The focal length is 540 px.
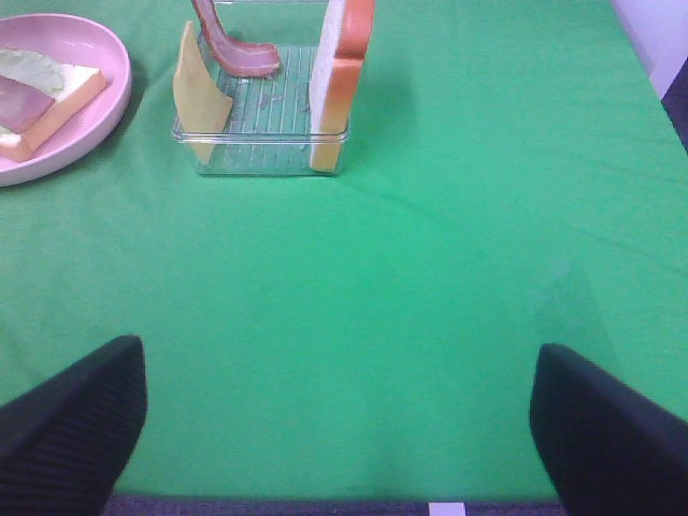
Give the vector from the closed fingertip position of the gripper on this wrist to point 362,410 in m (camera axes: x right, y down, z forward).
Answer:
(0.011, 0.073, 0.206)

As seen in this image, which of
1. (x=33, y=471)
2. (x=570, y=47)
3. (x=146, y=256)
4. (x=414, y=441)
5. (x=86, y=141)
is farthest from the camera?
(x=570, y=47)

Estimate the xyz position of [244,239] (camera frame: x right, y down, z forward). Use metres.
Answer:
(-0.074, 0.000, 0.398)

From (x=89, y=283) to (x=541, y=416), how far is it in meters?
0.341

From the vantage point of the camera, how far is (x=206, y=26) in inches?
18.66

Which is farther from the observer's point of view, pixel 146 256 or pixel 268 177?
pixel 268 177

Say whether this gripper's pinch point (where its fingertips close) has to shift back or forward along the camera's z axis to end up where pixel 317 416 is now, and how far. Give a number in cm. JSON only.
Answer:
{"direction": "forward", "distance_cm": 20.5}

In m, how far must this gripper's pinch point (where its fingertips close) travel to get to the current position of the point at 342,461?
0.213

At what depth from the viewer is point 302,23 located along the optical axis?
1.824 feet

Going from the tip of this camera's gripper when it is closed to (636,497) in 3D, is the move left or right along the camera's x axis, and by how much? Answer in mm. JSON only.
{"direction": "right", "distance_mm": 46}

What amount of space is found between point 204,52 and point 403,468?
378 mm

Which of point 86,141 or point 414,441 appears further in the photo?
point 86,141

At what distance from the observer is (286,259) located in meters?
0.387

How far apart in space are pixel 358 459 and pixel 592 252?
222mm

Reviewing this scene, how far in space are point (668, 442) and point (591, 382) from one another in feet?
0.064

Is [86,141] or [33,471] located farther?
[86,141]

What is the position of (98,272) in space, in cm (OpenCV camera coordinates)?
(-17.4, 2.4, 38.2)

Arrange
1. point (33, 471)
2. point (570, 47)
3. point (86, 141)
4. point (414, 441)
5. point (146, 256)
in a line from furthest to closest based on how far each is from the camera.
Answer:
1. point (570, 47)
2. point (86, 141)
3. point (146, 256)
4. point (414, 441)
5. point (33, 471)

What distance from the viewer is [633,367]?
341 mm

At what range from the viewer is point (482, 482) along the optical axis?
30.4 cm

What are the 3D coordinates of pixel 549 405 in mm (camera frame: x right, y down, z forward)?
(43, 35, 113)

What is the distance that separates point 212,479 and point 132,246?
0.177 metres

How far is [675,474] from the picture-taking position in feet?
0.248

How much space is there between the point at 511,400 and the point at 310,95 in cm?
28.7

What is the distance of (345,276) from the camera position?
14.91 inches

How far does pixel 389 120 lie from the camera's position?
469 mm

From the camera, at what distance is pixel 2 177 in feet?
1.339
